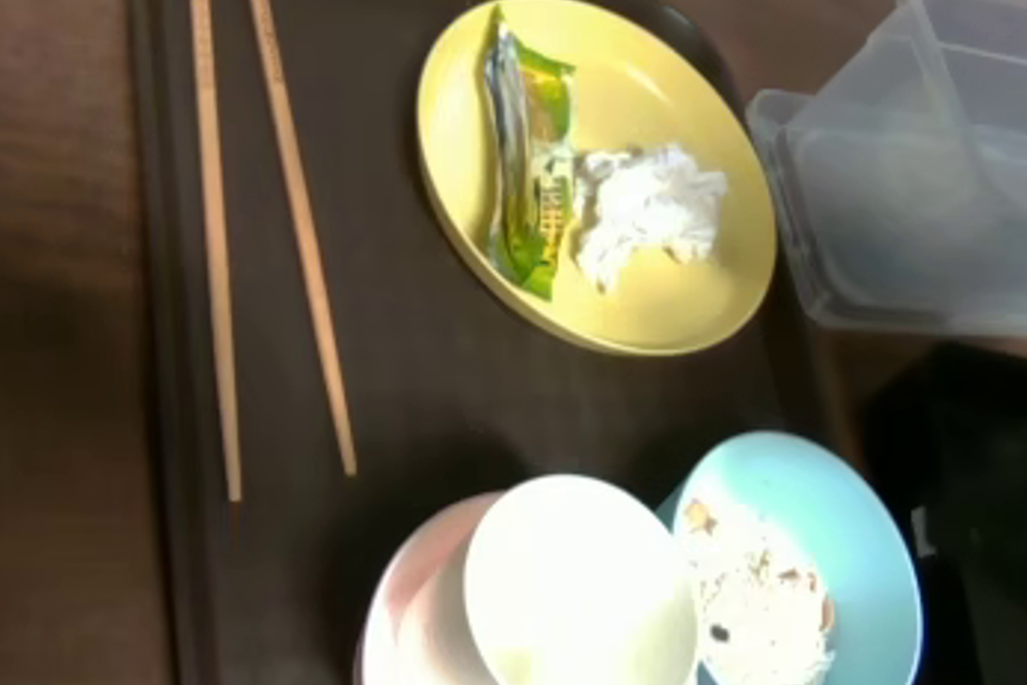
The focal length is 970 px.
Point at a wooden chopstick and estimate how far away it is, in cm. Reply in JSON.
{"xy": [322, 333], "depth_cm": 36.3}
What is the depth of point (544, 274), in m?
0.409
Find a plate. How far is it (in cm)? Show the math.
Location: (678, 306)
Endpoints: (446, 32), (740, 326)
Size in pixels = √((740 - 446)² + (326 - 32)²) = 416 px
Physical size ≈ 18.3 cm
Depth = focal length × physical size / size in pixels = 970 × 18.3 / 416 = 42.7 cm
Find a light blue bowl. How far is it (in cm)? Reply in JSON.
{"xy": [770, 470], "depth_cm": 39.9}
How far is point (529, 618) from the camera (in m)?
0.266
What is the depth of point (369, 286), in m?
0.380
